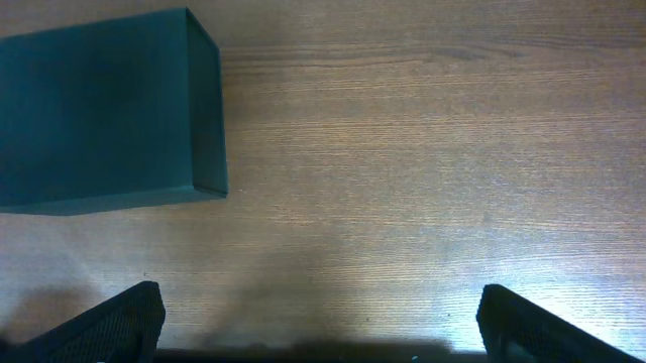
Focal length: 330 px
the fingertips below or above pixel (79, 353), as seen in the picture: above
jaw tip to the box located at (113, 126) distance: 305 millimetres
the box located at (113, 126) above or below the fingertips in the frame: above
